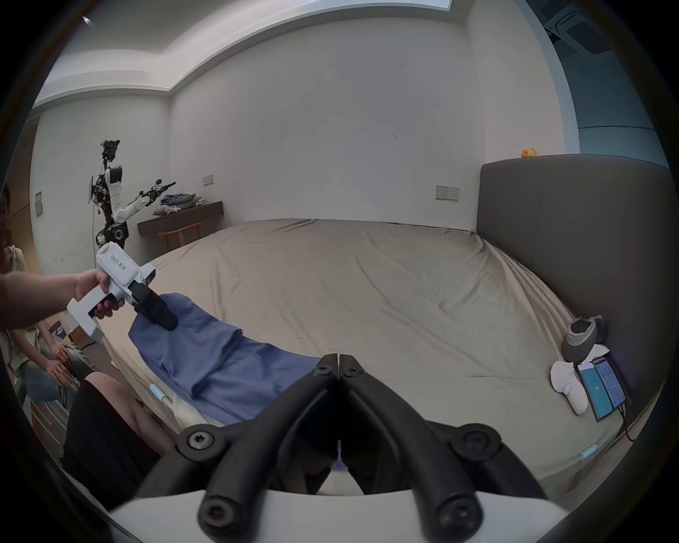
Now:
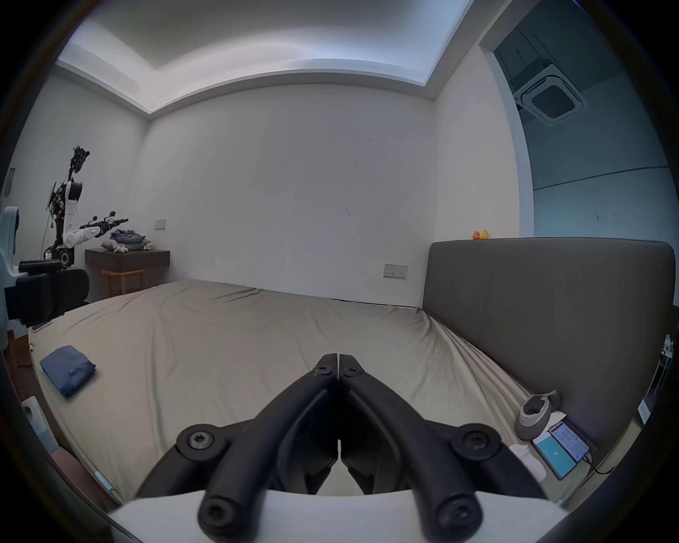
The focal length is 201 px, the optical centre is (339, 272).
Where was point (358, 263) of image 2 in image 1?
[409, 186]
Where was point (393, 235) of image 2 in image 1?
[442, 157]
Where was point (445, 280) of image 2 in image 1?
[497, 201]
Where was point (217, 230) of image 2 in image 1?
[265, 171]
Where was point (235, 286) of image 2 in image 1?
[290, 220]
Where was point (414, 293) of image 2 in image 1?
[467, 215]
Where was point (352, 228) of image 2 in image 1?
[399, 151]
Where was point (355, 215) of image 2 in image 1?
[401, 138]
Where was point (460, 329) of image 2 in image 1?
[512, 250]
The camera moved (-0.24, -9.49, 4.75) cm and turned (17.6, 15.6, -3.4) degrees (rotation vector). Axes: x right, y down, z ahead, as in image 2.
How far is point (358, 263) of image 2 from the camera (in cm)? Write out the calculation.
In image 1: (409, 186)
Lens distortion: too large to triangulate
Depth ~ 143.8 cm
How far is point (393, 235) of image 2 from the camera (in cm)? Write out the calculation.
In image 1: (442, 157)
Lens distortion: too large to triangulate
Depth ~ 141.3 cm
